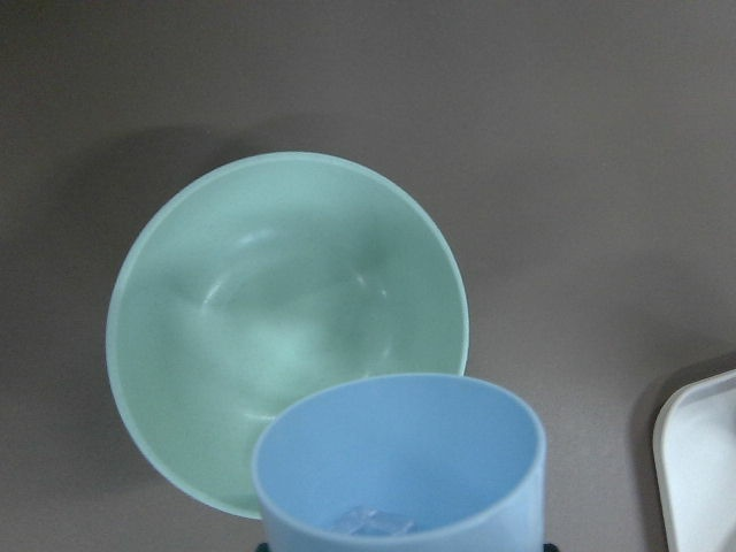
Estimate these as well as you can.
In this image, pixel (596, 168) is behind pixel (225, 409) by roughly 79 mm.
Looking through the camera, pixel (497, 228) is about 291 mm away.
The estimated depth of pixel (102, 62) from the camera is 236 mm.
The photo places pixel (534, 323) at a depth of 294 mm.
Pixel (216, 426) lies at roughly 228 mm from the camera.
Along the camera's viewing axis, pixel (265, 350) is 245 mm out.
Pixel (534, 323) and pixel (216, 426) are 173 mm apart.
